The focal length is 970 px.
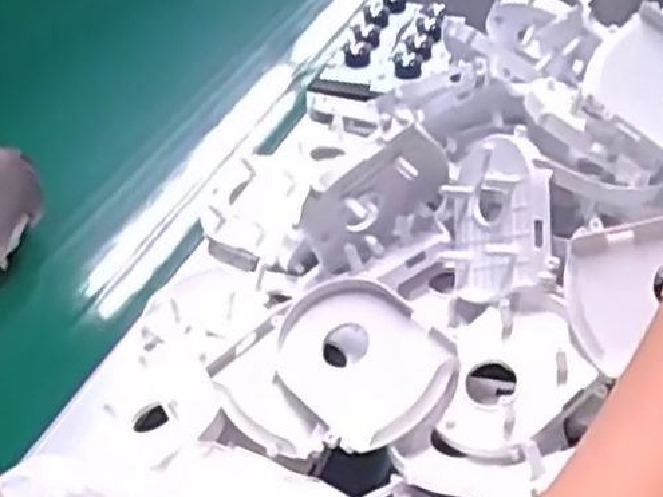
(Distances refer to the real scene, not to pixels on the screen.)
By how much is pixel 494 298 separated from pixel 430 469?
0.089 meters

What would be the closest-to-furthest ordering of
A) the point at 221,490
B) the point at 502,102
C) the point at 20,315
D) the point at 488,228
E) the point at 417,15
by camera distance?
1. the point at 221,490
2. the point at 488,228
3. the point at 502,102
4. the point at 20,315
5. the point at 417,15

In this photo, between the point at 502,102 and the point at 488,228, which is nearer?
the point at 488,228

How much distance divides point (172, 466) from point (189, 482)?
0.012 meters

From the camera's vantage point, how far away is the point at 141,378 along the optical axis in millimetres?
481

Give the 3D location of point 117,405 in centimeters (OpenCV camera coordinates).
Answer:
(-10.2, 7.5, 46.9)

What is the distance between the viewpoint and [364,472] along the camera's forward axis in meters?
0.423

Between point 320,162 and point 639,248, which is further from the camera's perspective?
point 320,162

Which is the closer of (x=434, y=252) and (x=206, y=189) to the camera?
(x=434, y=252)

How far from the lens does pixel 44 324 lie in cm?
60.7

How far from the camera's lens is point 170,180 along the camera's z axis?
0.666 m

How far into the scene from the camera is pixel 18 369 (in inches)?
23.77

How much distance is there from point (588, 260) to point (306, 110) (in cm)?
27.6

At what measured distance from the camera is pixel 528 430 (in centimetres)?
42.7

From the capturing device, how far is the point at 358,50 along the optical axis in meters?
0.767

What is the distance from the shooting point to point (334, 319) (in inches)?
18.33

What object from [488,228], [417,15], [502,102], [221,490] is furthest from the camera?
[417,15]

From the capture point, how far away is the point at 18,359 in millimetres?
605

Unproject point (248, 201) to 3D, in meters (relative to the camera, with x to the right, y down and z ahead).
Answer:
(-0.050, -0.028, 0.595)

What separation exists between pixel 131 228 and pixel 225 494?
0.269 m

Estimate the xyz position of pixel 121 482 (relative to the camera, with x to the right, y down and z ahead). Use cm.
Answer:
(-8.8, 9.8, 41.1)

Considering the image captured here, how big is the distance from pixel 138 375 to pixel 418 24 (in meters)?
0.413

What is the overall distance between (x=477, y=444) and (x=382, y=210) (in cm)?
14.5
